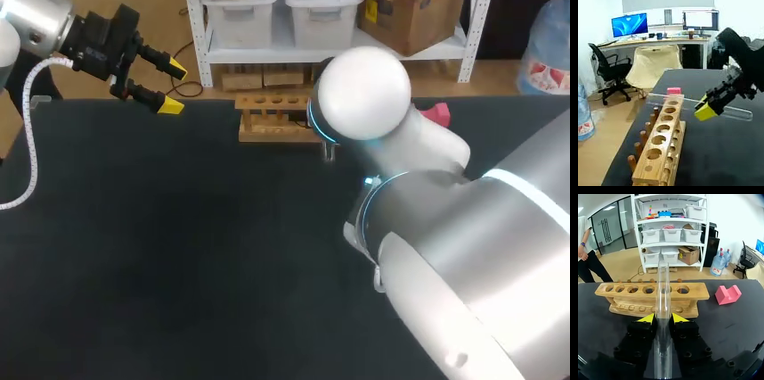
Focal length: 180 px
closer to camera: the spot at pixel (586, 180) or the spot at pixel (619, 173)?

spot at pixel (619, 173)

How far back from the lens is the spot at pixel (650, 172) (millimeters)?

206

Less than 470 mm from the camera: is that where the rack at (656, 157) is? Answer yes or no.

yes

What's the distance to the spot at pixel (627, 37) from the camera position (millimeters)?

2868

